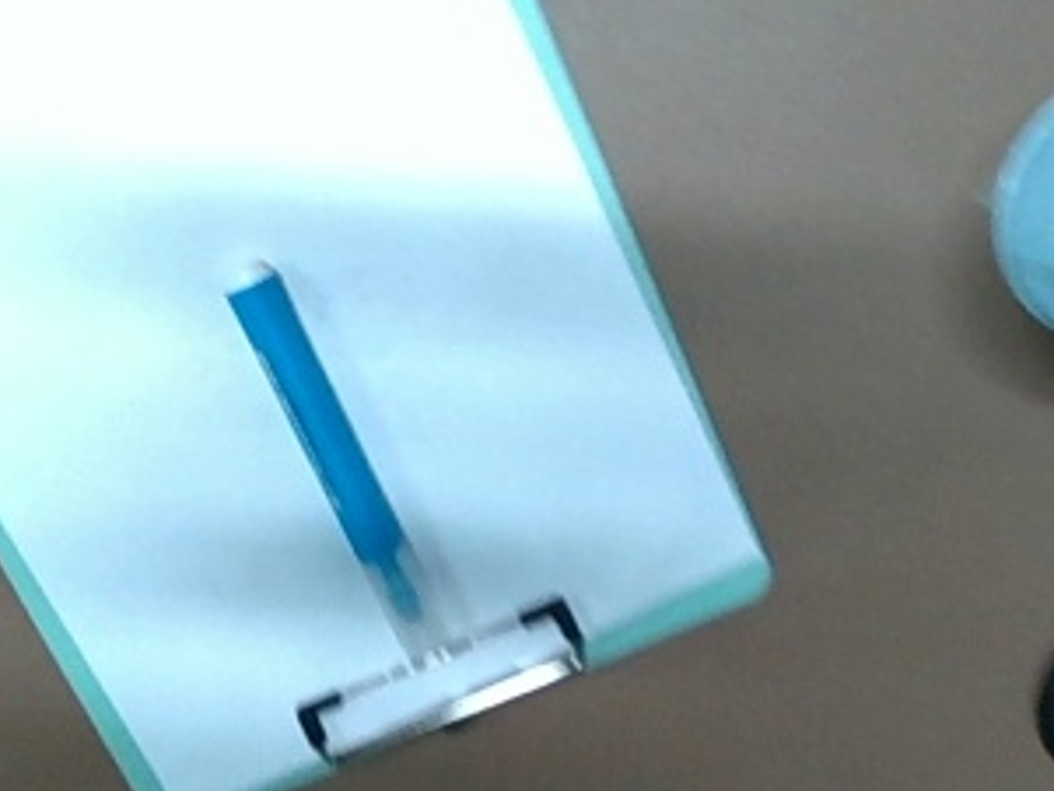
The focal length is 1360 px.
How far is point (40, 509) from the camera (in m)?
0.428
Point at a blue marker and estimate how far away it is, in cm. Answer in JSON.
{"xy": [267, 316], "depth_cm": 39.6}
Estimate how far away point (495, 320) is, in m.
0.408
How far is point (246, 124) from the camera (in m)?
0.393
